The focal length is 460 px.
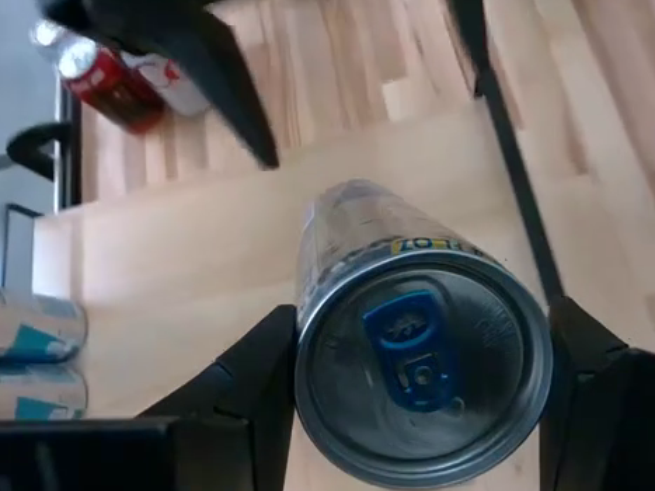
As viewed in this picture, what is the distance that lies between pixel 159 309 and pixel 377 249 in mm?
309

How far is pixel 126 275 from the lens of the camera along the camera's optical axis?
371 millimetres

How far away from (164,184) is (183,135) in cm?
21.8

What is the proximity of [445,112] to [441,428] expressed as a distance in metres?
0.29

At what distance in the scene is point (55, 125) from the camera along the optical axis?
0.59 metres

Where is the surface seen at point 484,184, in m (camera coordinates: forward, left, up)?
(0.318, -0.110, 0.043)

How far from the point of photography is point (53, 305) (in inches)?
13.47

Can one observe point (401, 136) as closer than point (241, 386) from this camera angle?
No

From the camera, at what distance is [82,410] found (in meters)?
0.34

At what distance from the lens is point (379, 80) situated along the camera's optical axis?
53.0 cm

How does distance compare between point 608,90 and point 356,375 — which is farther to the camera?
point 608,90

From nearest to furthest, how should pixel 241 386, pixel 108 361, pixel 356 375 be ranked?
1. pixel 241 386
2. pixel 356 375
3. pixel 108 361

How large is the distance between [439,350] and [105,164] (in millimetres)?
615

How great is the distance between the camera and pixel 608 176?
0.44 m

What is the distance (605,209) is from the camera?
0.43 meters

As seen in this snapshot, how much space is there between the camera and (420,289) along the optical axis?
8.4cm

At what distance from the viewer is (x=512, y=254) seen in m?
0.30

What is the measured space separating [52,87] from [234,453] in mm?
2302

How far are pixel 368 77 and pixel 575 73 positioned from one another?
222mm

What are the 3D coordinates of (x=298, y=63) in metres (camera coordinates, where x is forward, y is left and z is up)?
(0.565, 0.036, 0.226)

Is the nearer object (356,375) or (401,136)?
(356,375)

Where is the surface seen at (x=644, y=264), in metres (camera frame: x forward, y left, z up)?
(0.414, -0.292, -0.017)

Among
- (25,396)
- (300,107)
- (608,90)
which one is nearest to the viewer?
(25,396)
